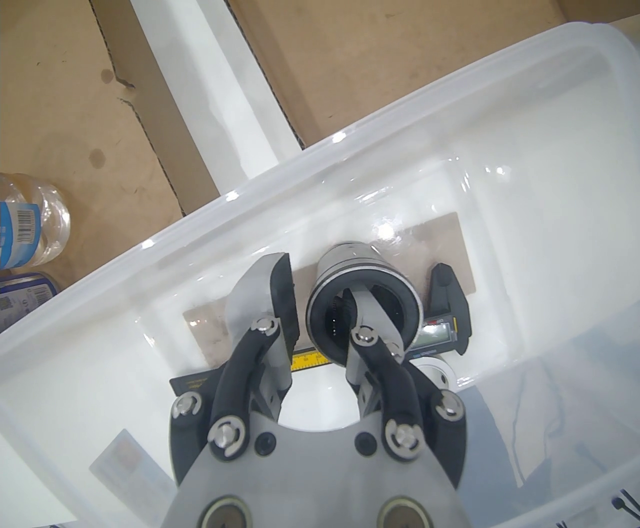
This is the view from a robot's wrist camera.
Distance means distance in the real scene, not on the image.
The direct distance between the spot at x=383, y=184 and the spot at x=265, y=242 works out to 0.09 meters.
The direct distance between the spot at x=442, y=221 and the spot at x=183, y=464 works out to 0.18 meters.
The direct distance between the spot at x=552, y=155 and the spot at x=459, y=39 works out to 0.10 meters.
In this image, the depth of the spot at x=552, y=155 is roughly 0.15 meters.
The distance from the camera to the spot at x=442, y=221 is 0.16 meters.
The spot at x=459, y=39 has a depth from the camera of 0.14 meters.
